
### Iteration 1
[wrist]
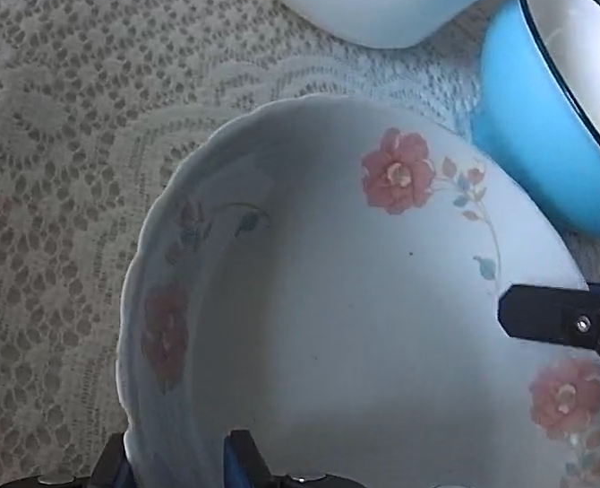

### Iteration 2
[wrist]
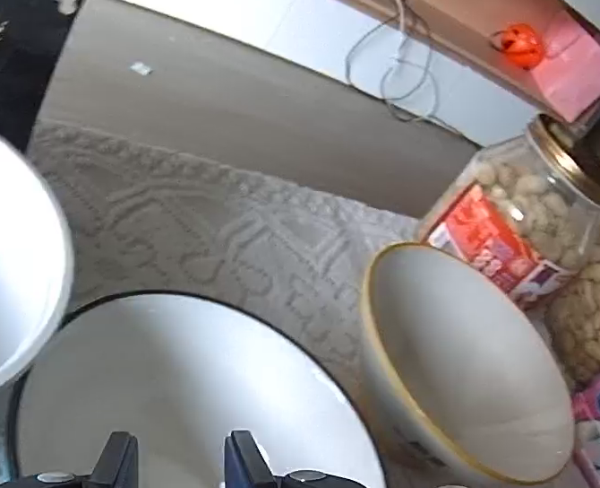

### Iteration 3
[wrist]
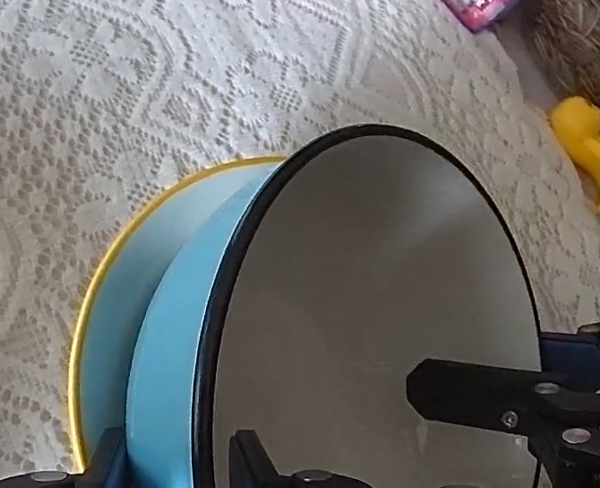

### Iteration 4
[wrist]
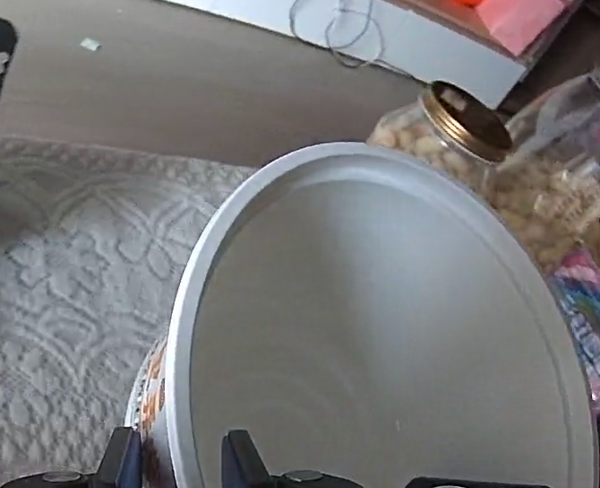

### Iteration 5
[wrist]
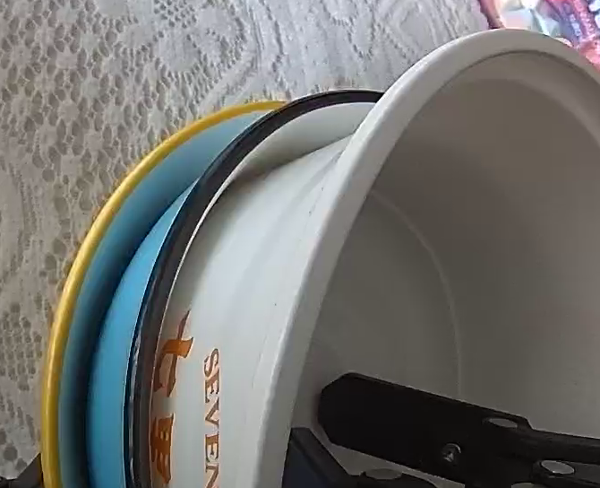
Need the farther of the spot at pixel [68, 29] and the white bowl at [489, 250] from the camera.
spot at pixel [68, 29]
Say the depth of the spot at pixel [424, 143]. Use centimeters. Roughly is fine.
16
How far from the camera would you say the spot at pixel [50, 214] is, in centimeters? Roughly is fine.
19
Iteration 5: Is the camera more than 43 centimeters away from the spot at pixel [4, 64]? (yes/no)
No.
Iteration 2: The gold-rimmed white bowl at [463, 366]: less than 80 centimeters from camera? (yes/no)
Yes.
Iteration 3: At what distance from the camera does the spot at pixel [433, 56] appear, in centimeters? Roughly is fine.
40
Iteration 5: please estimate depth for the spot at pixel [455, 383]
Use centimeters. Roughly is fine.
20
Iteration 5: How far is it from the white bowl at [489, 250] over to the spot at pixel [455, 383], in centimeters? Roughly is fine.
4
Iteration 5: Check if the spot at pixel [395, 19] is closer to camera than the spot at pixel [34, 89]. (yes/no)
No.
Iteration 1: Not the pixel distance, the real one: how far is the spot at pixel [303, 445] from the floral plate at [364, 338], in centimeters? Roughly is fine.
5
